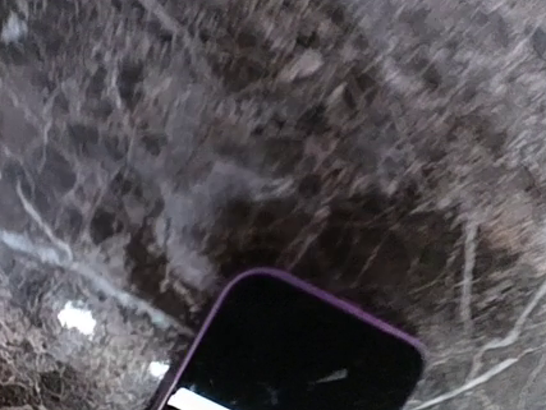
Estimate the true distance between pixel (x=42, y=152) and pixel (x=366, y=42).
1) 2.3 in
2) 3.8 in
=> 2
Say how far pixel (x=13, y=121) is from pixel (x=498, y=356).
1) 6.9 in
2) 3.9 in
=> 1
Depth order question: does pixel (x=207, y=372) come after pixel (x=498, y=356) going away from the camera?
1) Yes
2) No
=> 2
